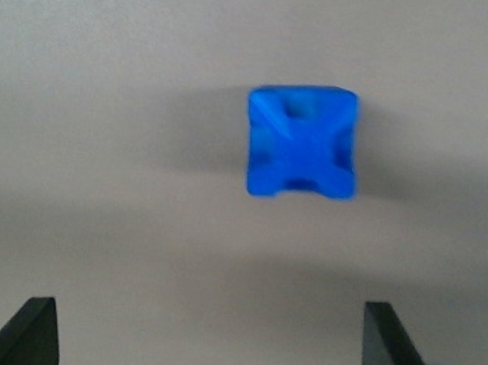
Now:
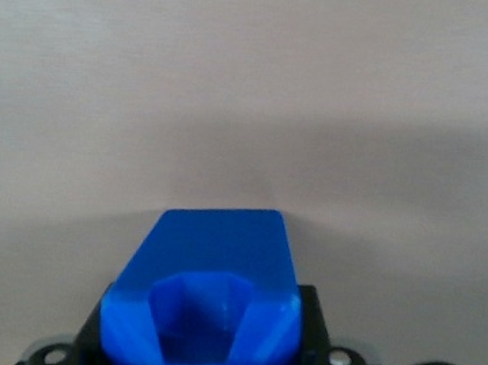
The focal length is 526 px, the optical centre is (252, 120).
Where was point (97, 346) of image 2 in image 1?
on the gripper
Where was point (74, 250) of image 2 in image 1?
[236, 109]
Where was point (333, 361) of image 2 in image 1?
on the gripper
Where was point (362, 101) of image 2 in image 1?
[440, 20]
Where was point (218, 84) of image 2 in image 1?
[342, 2]
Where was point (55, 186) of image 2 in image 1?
[227, 64]
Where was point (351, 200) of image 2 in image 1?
[427, 87]
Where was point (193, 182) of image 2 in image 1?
[320, 68]
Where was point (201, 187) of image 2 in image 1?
[326, 72]
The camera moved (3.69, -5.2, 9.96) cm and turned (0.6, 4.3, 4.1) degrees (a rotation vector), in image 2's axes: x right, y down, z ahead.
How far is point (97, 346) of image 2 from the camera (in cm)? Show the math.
Same point in image 1: it moves with the camera, so can't triangulate
Depth ≈ 11.4 cm
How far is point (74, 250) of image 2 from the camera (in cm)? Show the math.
Same point in image 1: (236, 109)
Lens distortion: small
With the camera's turn undone = (236, 109) rotated by (-0.6, -4.3, -4.1) degrees = (196, 117)
Shift in y = 117 - 250 = -133 px
Pixels from centre = 117 - 120 = -3 px
Depth = (focal length · move down - pixels from centre · move ahead) / shift = (526 · (-5.2) - (-3) · 9.96) / (-133) = (-2735.2 - (-29.88)) / (-133) = -2705.32 / (-133) = 20.3 cm
